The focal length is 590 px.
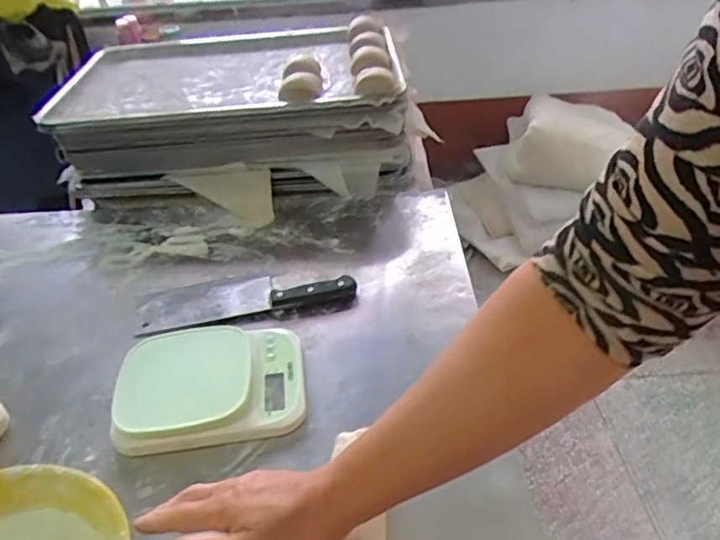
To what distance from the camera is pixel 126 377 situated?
0.623m

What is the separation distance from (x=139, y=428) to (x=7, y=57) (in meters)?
1.894

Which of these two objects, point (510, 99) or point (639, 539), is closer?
point (639, 539)

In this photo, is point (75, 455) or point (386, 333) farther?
point (386, 333)

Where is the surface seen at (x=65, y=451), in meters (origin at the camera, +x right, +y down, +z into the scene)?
(-0.299, 0.185, 0.604)

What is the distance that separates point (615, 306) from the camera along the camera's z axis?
326mm

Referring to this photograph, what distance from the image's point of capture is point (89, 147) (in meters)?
0.988

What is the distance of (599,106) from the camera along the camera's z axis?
215.7 cm

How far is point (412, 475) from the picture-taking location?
15.29 inches

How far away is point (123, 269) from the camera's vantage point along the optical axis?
0.844m

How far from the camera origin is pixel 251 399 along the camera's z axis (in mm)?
614

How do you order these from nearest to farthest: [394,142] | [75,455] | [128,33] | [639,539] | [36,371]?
[75,455], [36,371], [394,142], [639,539], [128,33]

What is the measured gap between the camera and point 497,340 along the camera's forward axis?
14.33 inches

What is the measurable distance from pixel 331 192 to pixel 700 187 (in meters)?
0.799

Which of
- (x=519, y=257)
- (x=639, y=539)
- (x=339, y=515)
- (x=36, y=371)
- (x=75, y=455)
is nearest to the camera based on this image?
(x=339, y=515)

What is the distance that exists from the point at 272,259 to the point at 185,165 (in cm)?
27.5

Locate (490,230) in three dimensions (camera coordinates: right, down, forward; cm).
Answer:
(45.9, -14.0, 208.5)

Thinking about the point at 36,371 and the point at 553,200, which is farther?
the point at 553,200

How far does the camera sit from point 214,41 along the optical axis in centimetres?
126.3

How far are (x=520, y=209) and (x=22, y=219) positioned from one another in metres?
1.527

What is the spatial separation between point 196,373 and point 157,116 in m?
0.458

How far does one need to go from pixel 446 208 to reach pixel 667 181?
2.141 feet

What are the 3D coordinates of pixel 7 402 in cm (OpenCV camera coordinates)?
(-38.9, 14.7, 65.4)
